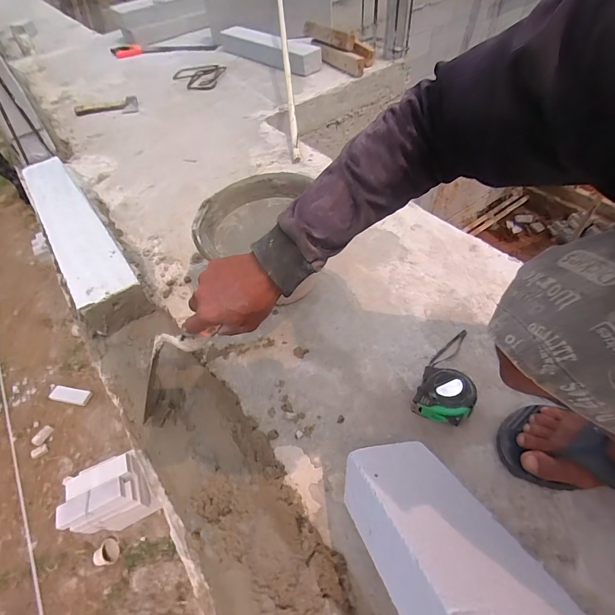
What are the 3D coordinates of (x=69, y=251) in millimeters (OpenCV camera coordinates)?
(-437, -103, 645)

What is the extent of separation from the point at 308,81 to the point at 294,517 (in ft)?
4.741

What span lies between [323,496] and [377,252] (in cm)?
48.7

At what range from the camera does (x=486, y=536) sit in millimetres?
312

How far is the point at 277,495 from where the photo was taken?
0.464 m

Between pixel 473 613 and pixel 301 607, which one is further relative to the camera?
pixel 301 607

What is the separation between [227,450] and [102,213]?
2.331 ft

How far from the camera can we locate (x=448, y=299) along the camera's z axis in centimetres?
65.9

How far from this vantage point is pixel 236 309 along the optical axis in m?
0.380

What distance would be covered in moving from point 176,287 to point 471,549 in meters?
0.647

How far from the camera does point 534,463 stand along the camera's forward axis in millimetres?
457

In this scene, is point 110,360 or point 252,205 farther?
point 252,205

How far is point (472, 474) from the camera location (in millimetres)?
476

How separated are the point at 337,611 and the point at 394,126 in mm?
491

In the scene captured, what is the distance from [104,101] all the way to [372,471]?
67.21 inches

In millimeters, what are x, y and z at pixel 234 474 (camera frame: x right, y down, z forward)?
(-93, 213, 447)

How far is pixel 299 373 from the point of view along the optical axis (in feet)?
1.935

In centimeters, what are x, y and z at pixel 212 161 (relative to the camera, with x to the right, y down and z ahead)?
(-28.3, -43.5, 105.0)

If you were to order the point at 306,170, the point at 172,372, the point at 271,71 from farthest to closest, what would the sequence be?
the point at 271,71 > the point at 306,170 > the point at 172,372

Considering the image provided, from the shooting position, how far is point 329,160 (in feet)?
3.253

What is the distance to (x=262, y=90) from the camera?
133.0cm

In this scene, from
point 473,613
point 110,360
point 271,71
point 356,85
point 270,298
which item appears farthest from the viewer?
point 271,71

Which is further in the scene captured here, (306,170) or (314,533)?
(306,170)
